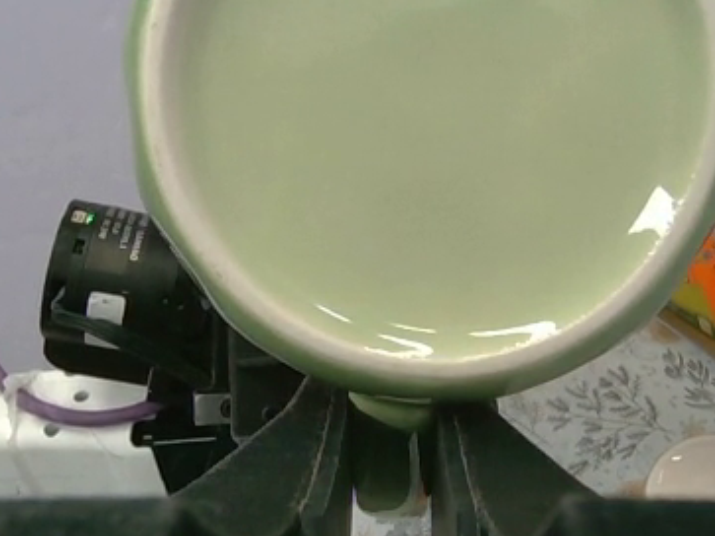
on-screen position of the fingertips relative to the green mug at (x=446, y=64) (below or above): below
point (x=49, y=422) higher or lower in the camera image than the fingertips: lower
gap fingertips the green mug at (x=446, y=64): 7.1 centimeters
